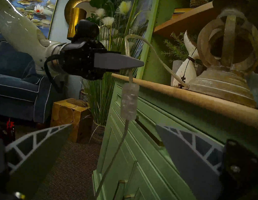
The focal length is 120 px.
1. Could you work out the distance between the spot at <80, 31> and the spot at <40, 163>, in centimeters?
~23.9 cm
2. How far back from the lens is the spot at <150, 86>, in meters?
~0.323 m
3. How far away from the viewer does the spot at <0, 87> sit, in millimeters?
~911 mm
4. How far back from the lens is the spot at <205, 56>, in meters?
~0.234 m
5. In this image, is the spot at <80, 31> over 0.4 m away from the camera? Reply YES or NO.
NO
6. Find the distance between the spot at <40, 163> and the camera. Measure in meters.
~0.062 m
